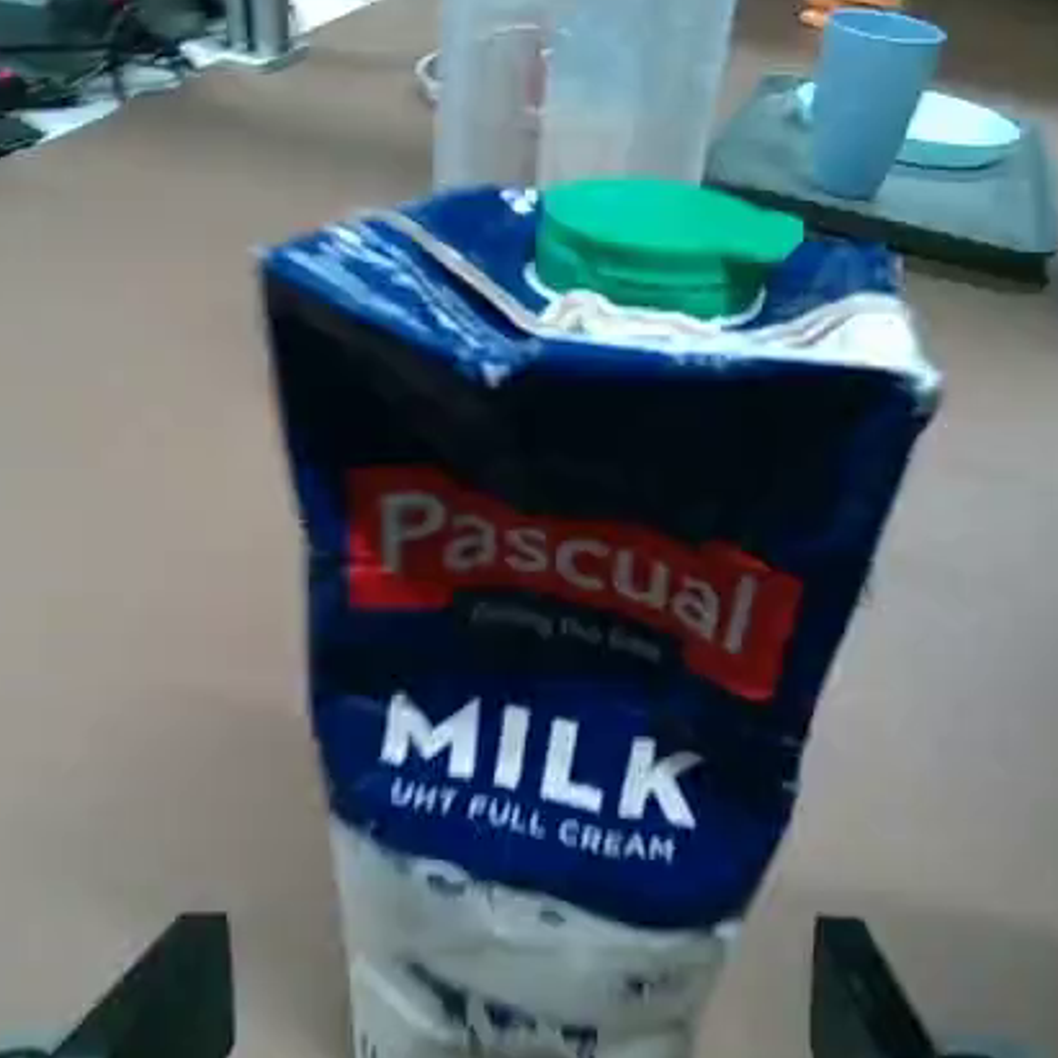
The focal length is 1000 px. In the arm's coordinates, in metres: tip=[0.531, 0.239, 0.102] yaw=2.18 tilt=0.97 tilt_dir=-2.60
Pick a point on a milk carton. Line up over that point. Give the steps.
Milk carton: at (593, 673)
Spot straight below the gripper: (525, 959)
Offset right in the image ≈ 0.006 m
Offset up in the image ≈ 0.010 m
Image right, in the arm's axes = (cos(yaw), sin(yaw)) = (cos(2.18), sin(2.18)) = (-0.572, 0.820)
Image up, in the arm's axes = (-sin(yaw), cos(yaw)) = (-0.820, -0.572)
Move = offset right * image right + offset up * image up = 0.006 * (-0.572, 0.820) + 0.010 * (-0.820, -0.572) = (-0.012, -0.001) m
Target = tip + move = (0.531, 0.239) + (-0.012, -0.001) = (0.519, 0.238) m
Length of the move = sqrt((-0.012)^2 + (-0.001)^2) = 0.012 m
Lined up before moving (within 0.02 m)? 0.012 < 0.02, so yes
